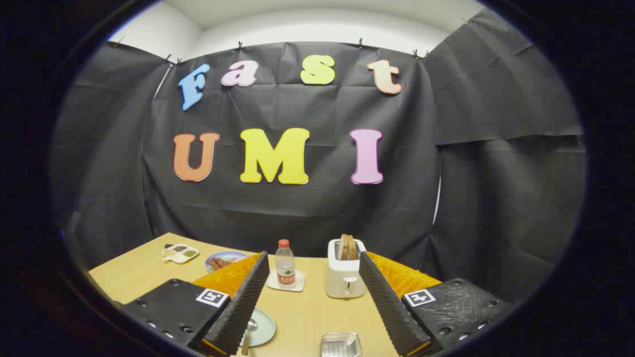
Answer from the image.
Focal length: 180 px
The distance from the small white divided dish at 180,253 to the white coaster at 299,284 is 56 cm.
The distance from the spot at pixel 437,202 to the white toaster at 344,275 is 68 cm.
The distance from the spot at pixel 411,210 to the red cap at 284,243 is 66 cm.
